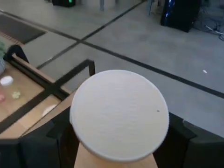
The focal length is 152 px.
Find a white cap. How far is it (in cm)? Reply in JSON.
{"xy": [119, 139], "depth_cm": 6.9}
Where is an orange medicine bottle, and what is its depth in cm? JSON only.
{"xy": [119, 114], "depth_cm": 7.5}
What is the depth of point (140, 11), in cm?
285.3
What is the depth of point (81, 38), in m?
2.254
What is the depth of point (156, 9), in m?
2.748
